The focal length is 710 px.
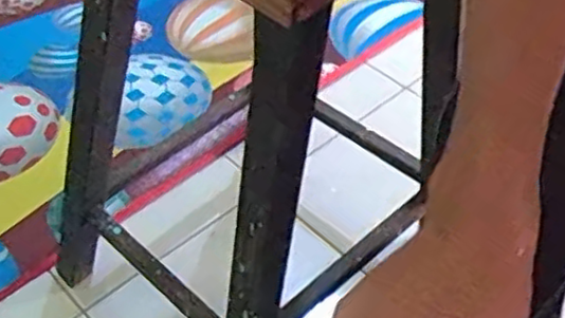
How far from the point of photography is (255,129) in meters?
0.866

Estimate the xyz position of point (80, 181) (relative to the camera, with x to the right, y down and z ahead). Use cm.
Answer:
(-21.7, 2.4, 74.8)

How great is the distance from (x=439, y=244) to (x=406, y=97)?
0.789 m

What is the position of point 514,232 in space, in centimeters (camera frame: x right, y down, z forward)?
(9.7, 3.2, 32.1)

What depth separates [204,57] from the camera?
114.2 cm

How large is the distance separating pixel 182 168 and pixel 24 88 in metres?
0.301

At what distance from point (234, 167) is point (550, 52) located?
691 mm

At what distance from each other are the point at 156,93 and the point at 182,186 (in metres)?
0.176

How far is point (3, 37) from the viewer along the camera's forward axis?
3.695 feet

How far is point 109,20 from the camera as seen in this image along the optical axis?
0.595 m

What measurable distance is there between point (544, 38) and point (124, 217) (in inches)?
27.07

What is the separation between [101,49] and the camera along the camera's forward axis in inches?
24.01

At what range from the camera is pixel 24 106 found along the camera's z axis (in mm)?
1040

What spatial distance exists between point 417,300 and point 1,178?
78.6cm

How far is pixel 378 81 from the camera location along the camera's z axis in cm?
109.6

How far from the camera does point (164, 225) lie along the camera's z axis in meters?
0.933

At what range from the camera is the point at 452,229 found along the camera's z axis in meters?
0.332

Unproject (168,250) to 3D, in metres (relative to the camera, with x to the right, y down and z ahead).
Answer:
(-0.146, 0.118, 0.905)
